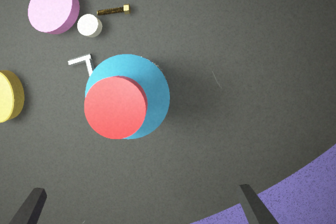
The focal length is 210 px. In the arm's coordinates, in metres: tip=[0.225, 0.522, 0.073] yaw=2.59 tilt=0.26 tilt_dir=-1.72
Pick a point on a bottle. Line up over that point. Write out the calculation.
Bottle: pixel (124, 99)
Going straight down, the gripper lands at: (153, 129)
Gap right in the image ≈ -0.007 m
Gap up in the image ≈ 0.048 m
Image right, in the arm's axes = (cos(yaw), sin(yaw)) = (cos(2.59), sin(2.59)) = (-0.852, 0.524)
Image up, in the arm's axes = (-sin(yaw), cos(yaw)) = (-0.524, -0.852)
Move = gap right · image right + gap up · image up = -0.007 · (-0.852, 0.524) + 0.048 · (-0.524, -0.852) = (-0.019, -0.045) m
New position = tip + move = (0.225, 0.522) + (-0.019, -0.045) = (0.206, 0.477) m
Length of the move = √((-0.019)² + (-0.045)²) = 0.049 m
Lined up to begin with (within 0.02 m)? 0.049 ≥ 0.02, so no
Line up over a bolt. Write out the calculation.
Bolt: pixel (115, 10)
Going straight down, the gripper lands at: (153, 129)
Gap right in the image ≈ -0.034 m
Gap up in the image ≈ 0.119 m
Image right, in the arm's axes = (cos(yaw), sin(yaw)) = (cos(2.59), sin(2.59)) = (-0.852, 0.524)
Image up, in the arm's axes = (-sin(yaw), cos(yaw)) = (-0.524, -0.852)
Move = gap right · image right + gap up · image up = -0.034 · (-0.852, 0.524) + 0.119 · (-0.524, -0.852) = (-0.033, -0.119) m
New position = tip + move = (0.225, 0.522) + (-0.033, -0.119) = (0.192, 0.403) m
Length of the move = √((-0.033)² + (-0.119)²) = 0.123 m
Lined up to begin with (within 0.02 m)? 0.123 ≥ 0.02, so no
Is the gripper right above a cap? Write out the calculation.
Cap: pixel (89, 25)
Going straight down, the gripper lands at: (153, 129)
Gap right in the image ≈ -0.058 m
Gap up in the image ≈ 0.104 m
Image right, in the arm's axes = (cos(yaw), sin(yaw)) = (cos(2.59), sin(2.59)) = (-0.852, 0.524)
Image up, in the arm's axes = (-sin(yaw), cos(yaw)) = (-0.524, -0.852)
Move = gap right · image right + gap up · image up = -0.058 · (-0.852, 0.524) + 0.104 · (-0.524, -0.852) = (-0.005, -0.119) m
New position = tip + move = (0.225, 0.522) + (-0.005, -0.119) = (0.220, 0.403) m
Length of the move = √((-0.005)² + (-0.119)²) = 0.119 m
Lined up (within 0.02 m)? 0.119 ≥ 0.02, so no
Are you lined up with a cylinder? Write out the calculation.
Cylinder: pixel (53, 9)
Going straight down, the gripper lands at: (153, 129)
Gap right in the image ≈ -0.095 m
Gap up in the image ≈ 0.124 m
Image right, in the arm's axes = (cos(yaw), sin(yaw)) = (cos(2.59), sin(2.59)) = (-0.852, 0.524)
Image up, in the arm's axes = (-sin(yaw), cos(yaw)) = (-0.524, -0.852)
Move = gap right · image right + gap up · image up = -0.095 · (-0.852, 0.524) + 0.124 · (-0.524, -0.852) = (0.016, -0.155) m
New position = tip + move = (0.225, 0.522) + (0.016, -0.155) = (0.241, 0.367) m
Length of the move = √(0.016² + (-0.155)²) = 0.156 m
Lined up (within 0.02 m)? 0.156 ≥ 0.02, so no
